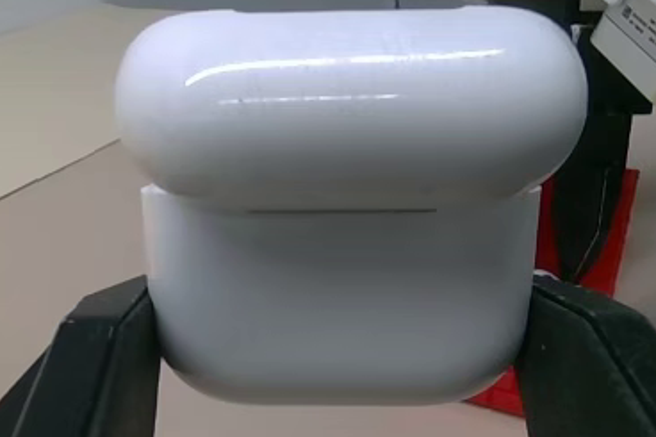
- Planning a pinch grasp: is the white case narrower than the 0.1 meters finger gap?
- Yes
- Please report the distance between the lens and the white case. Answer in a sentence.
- That's 0.076 meters.
